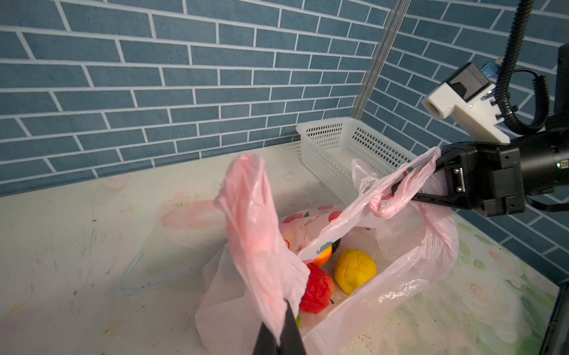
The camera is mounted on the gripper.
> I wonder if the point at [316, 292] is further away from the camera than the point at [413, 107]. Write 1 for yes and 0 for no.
0
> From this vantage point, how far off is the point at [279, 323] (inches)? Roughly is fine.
3 inches
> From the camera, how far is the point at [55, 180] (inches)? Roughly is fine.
18 inches
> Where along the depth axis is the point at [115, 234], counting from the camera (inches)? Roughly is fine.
15 inches
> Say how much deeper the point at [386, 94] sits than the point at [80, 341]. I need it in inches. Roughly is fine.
19 inches
